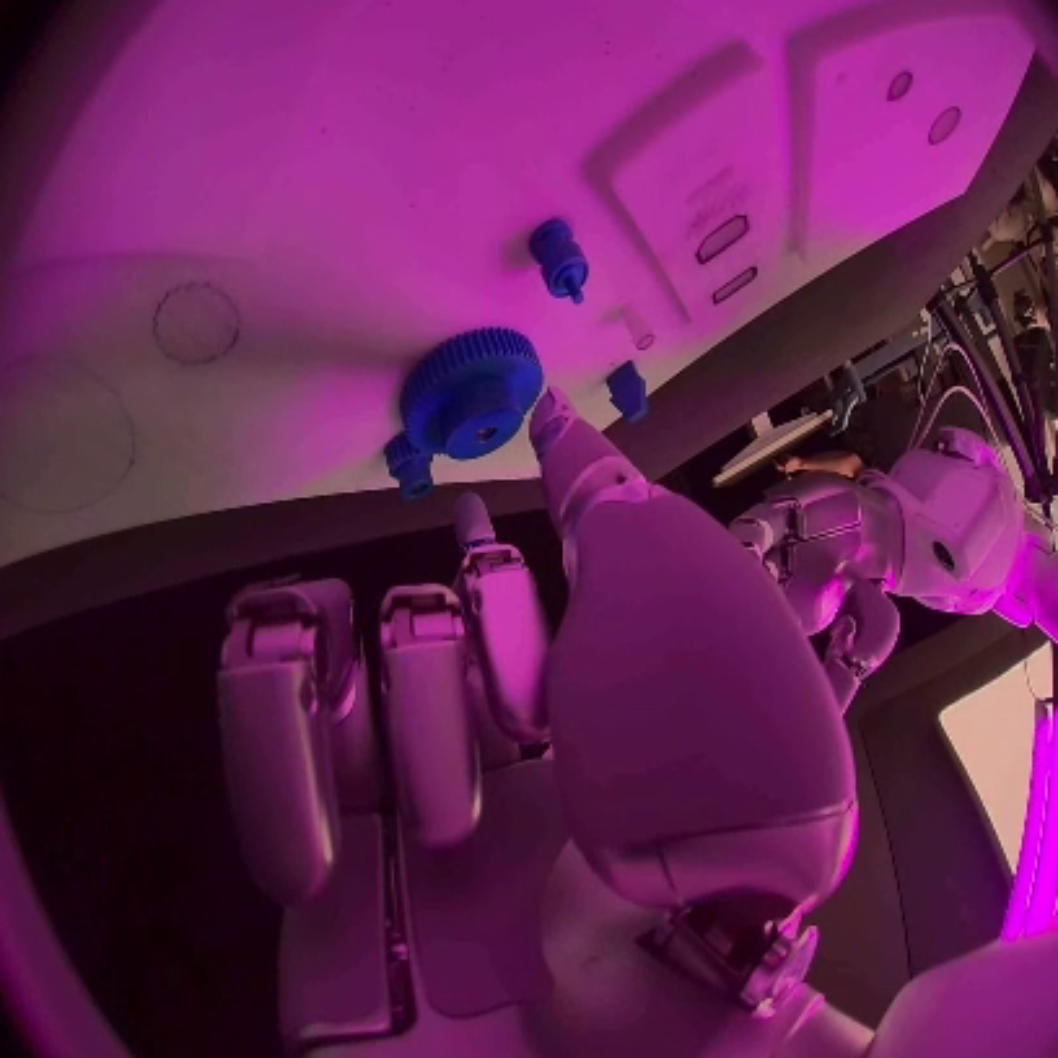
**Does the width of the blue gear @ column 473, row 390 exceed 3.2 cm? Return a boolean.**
true

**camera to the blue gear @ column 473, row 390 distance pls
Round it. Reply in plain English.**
Roughly 13 cm from the viewpoint.

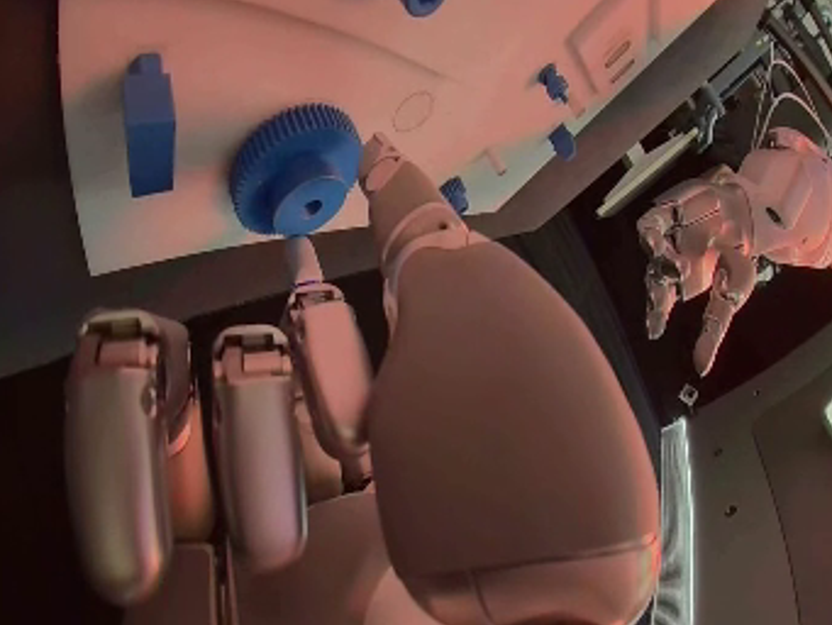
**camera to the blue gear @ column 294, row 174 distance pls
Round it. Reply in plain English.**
Roughly 12 cm from the viewpoint.

